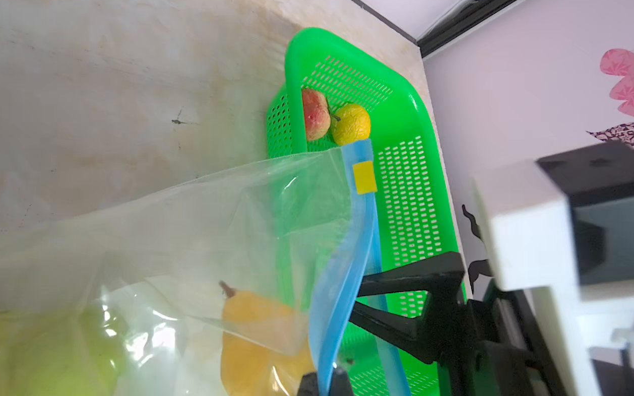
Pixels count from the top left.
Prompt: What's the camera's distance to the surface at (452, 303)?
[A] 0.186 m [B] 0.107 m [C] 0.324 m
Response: A

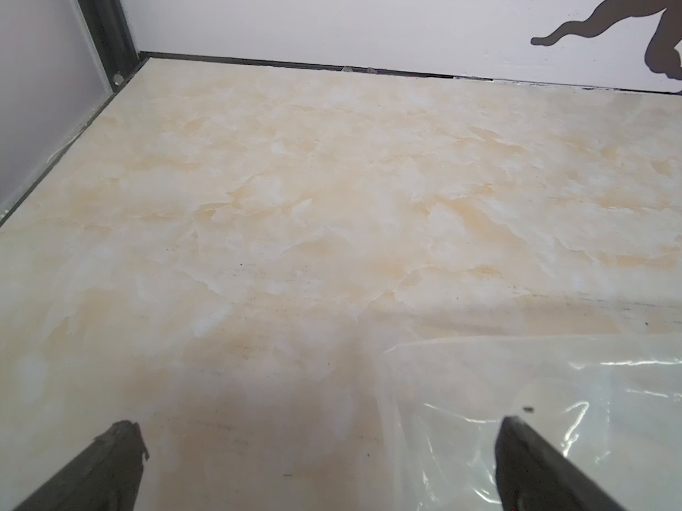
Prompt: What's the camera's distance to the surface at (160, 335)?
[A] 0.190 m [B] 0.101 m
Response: A

